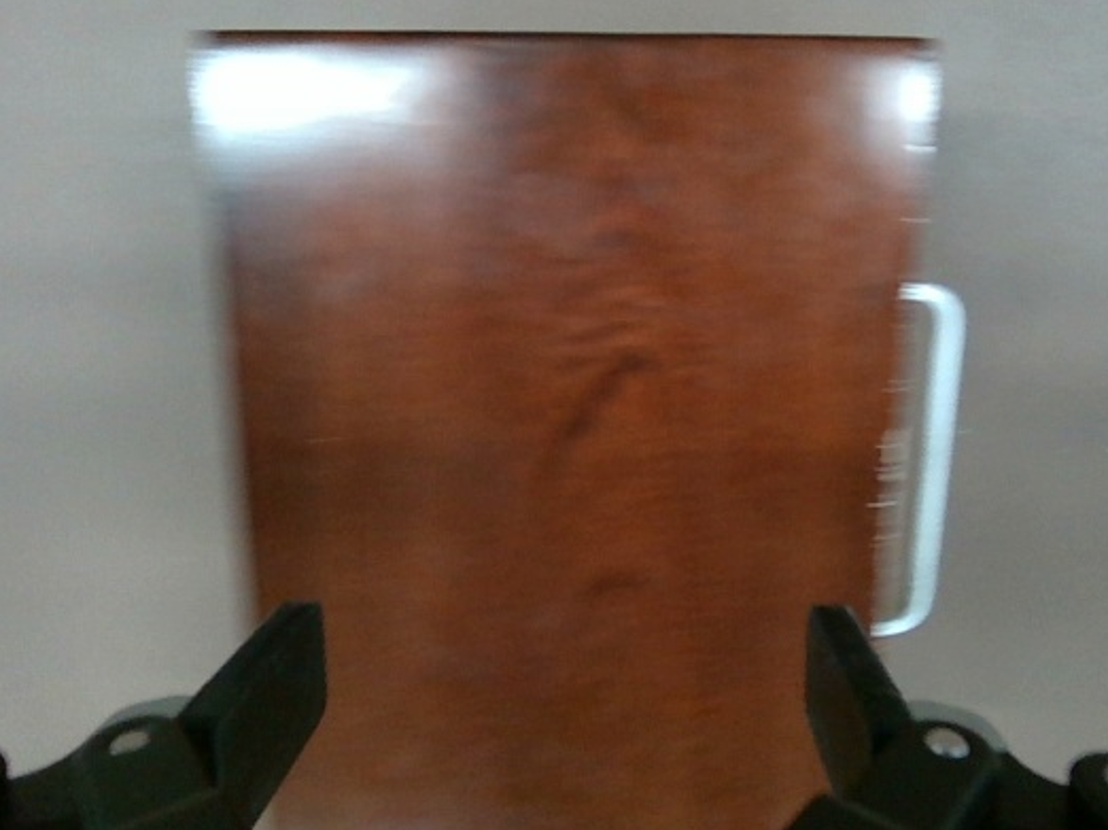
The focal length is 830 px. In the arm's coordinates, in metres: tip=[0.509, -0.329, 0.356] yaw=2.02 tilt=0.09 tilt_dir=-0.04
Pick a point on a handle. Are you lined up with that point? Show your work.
Handle: pixel (928, 495)
Going straight down, the gripper lands at: (605, 433)
Error right in the picture ≈ 0.195 m
Error up in the picture ≈ -0.107 m
Picture right, in the arm's axes = (cos(yaw), sin(yaw)) = (cos(2.02), sin(2.02)) = (-0.434, 0.901)
Picture up, in the arm's axes = (-sin(yaw), cos(yaw)) = (-0.901, -0.434)
Move = error right × picture right + error up × picture up = 0.195 × (-0.434, 0.901) + (-0.107) × (-0.901, -0.434) = (0.012, 0.222) m
Goal = tip + move = (0.509, -0.329) + (0.012, 0.222) = (0.521, -0.107) m
Distance to move = √(0.012² + 0.222²) = 0.222 m
Lined up (within 0.02 m)? 0.222 ≥ 0.02, so no
